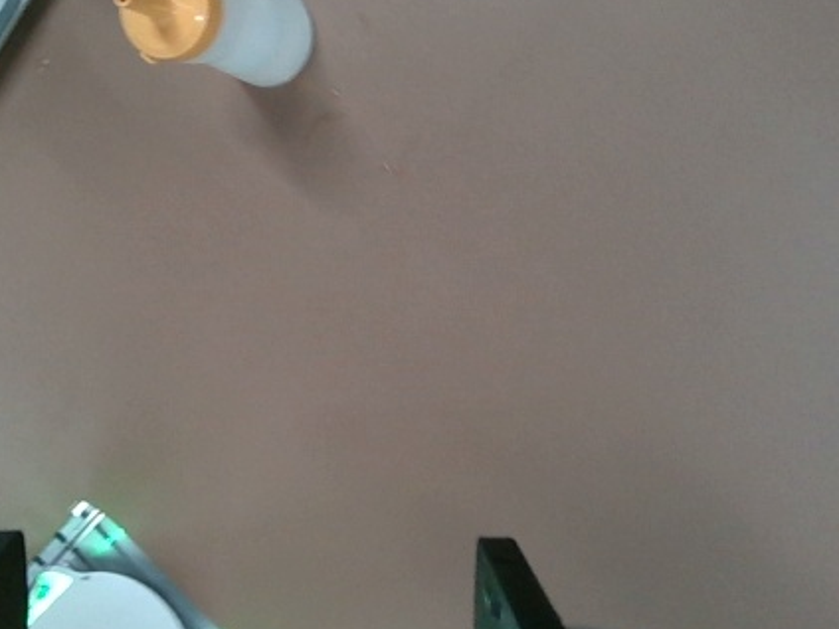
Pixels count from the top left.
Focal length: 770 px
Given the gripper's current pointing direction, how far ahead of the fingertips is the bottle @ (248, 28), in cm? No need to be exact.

31 cm.

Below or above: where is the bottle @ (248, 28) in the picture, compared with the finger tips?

Above.

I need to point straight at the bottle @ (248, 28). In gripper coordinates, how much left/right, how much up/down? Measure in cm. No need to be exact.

2 cm left, then 17 cm up.

